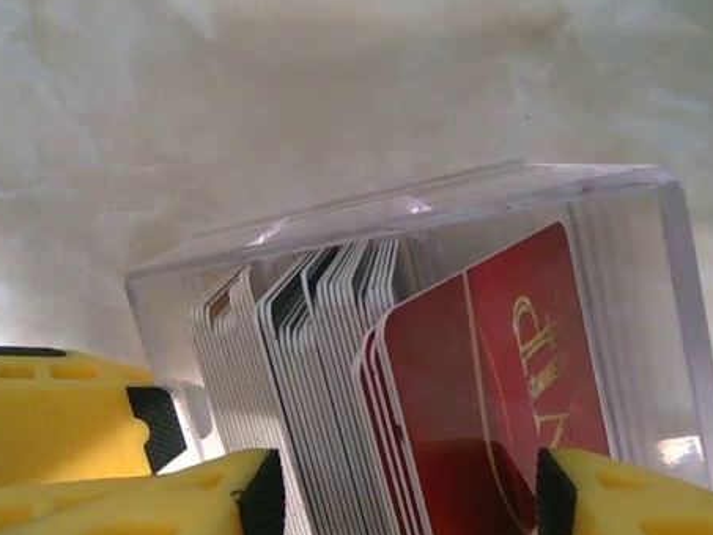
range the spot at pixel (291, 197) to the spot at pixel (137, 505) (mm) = 95
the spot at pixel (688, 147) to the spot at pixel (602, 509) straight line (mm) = 88
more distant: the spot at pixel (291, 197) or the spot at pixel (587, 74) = spot at pixel (291, 197)
